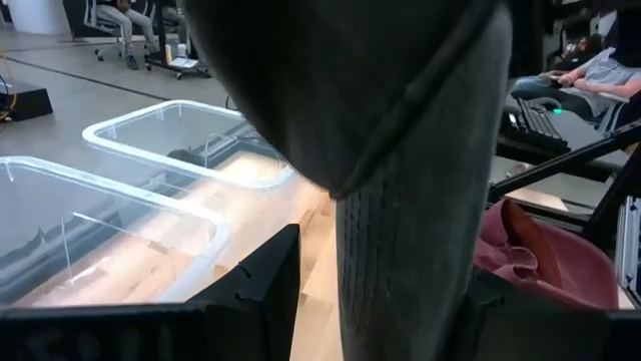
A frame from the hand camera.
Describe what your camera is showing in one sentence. A large dark grey object hangs close to the camera over a light wooden surface, with two clear bins on the left, a crumpled reddish item on the right, and people seated in the background.
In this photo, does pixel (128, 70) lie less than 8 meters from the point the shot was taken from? Yes.
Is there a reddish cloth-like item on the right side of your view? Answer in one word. Yes
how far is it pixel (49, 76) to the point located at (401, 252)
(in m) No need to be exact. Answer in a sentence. Going straight from pixel (49, 76) to the point located at (401, 252) covers 4.9 meters.
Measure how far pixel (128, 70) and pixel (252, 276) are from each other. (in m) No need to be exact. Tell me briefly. The straight-line distance between pixel (128, 70) and pixel (252, 276) is 5.2 meters.
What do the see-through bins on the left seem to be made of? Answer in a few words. Clear plastic
